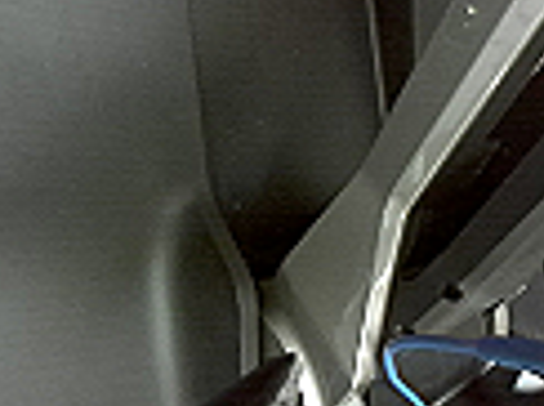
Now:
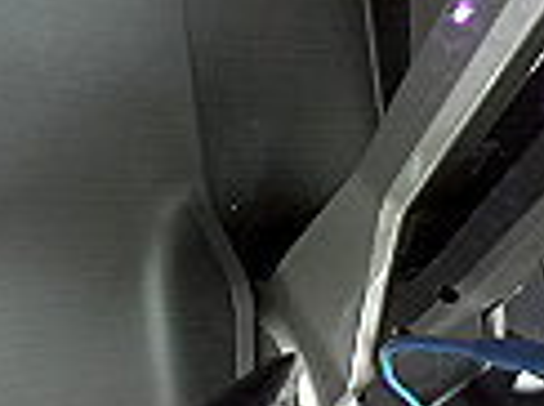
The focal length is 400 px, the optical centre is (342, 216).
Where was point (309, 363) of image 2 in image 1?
[313, 362]
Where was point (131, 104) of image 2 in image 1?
[136, 104]
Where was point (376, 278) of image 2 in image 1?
[381, 277]
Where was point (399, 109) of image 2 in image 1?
[403, 109]
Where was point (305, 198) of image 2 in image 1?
[309, 197]
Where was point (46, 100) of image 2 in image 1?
[52, 99]
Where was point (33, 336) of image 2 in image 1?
[38, 334]
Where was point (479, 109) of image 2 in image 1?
[483, 108]
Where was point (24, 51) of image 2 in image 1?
[30, 50]
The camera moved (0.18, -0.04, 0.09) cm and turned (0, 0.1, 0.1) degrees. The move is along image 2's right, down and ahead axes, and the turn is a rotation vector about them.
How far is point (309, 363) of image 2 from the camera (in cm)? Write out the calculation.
Match in image 1: (313, 362)
Lens distortion: small
Without the rotation = (313, 362) rotated by (0, -0.1, -0.1) degrees = (313, 362)
Shift in x = 313 − 309 = 4 px, too small to triangulate
Depth ≈ 20.5 cm
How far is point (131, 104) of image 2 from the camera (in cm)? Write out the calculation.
Match in image 1: (136, 104)
Lens distortion: small
Without the rotation = (136, 104) rotated by (0, -0.1, -0.1) degrees = (135, 104)
Shift in x = 135 − 131 = 4 px, too small to triangulate
Depth ≈ 21.0 cm
